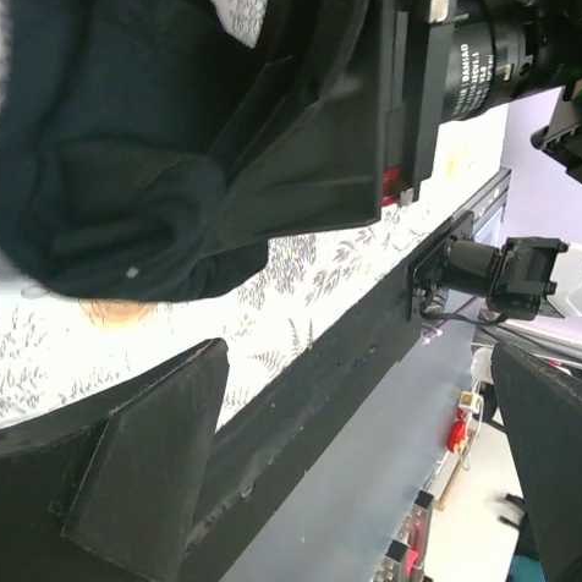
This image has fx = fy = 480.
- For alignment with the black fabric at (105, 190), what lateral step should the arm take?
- 8.3 centimetres to the left
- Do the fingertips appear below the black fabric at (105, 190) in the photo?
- yes
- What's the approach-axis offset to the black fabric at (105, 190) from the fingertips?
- ~4.3 centimetres
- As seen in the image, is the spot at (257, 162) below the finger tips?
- no
